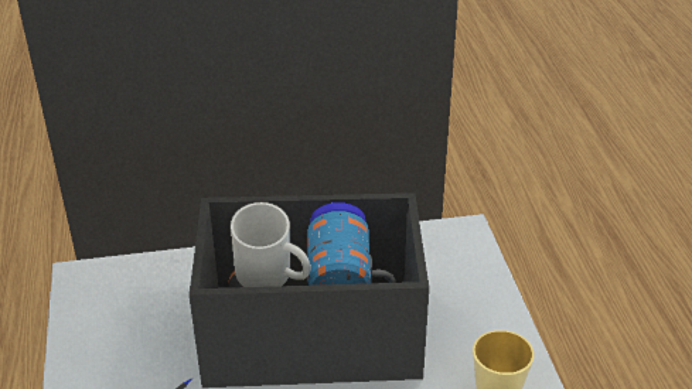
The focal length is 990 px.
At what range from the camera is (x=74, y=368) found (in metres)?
1.366

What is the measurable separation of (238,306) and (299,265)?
0.225 metres

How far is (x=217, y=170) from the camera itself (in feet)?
5.972

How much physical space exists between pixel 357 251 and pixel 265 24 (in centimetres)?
54.3

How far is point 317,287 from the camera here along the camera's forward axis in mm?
1242

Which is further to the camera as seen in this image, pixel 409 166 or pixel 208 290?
pixel 409 166

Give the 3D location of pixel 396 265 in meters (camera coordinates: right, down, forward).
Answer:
(0.076, 0.106, 1.466)

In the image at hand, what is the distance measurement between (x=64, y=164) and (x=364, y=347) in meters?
0.734

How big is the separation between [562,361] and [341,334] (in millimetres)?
1091

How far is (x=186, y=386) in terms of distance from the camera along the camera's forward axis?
1334mm

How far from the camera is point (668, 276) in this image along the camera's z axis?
2.463 meters

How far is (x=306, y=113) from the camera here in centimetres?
178.1

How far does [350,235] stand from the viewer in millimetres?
1292

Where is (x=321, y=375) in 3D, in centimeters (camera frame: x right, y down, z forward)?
(-3.2, 24.5, 132.9)

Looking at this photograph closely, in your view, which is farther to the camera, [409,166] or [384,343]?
[409,166]

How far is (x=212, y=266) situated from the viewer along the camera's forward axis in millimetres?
1411
